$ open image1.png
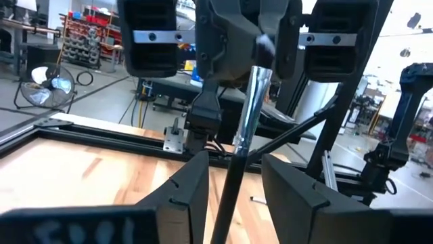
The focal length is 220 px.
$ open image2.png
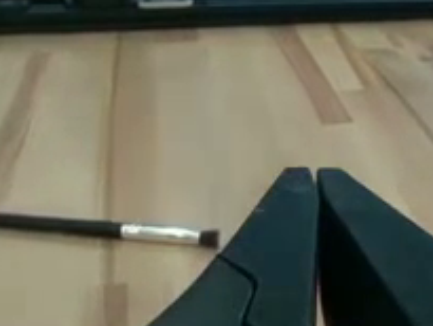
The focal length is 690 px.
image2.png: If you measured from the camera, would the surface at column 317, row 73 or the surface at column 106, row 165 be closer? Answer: surface at column 106, row 165
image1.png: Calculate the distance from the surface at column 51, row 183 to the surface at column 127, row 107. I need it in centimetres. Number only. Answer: 324.6
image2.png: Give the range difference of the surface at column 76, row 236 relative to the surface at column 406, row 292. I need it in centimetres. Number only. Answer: 29.9
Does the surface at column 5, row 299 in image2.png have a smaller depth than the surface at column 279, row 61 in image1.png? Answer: no
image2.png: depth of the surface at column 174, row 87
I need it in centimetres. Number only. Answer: 52.4
